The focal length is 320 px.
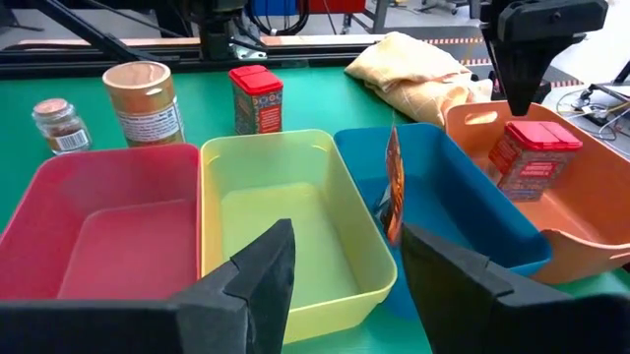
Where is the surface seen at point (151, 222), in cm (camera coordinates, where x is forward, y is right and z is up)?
(31.3, -16.2, -4.2)

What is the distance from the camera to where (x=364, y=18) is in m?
3.341

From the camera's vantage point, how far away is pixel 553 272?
270 mm

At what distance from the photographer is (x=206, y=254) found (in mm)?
222

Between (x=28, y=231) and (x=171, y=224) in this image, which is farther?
(x=171, y=224)

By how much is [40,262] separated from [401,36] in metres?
0.584

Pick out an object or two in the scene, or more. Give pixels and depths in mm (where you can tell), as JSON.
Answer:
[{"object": "yellow tray", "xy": [295, 212]}, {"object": "blue tray", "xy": [464, 226], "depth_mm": 327}]

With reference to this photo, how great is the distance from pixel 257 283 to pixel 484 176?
285mm

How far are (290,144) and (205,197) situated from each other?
0.108 meters

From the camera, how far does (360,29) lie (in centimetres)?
327.4

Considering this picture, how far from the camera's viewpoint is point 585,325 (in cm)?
4.0

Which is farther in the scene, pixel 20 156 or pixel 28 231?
pixel 20 156

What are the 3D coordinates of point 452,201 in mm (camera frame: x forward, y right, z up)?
(341, 142, -23)

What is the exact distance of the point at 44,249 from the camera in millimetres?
250

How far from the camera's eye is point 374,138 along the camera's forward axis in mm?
351

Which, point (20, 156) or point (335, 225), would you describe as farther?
point (20, 156)

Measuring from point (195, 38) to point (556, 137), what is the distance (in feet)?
2.152

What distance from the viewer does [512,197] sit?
1.190ft
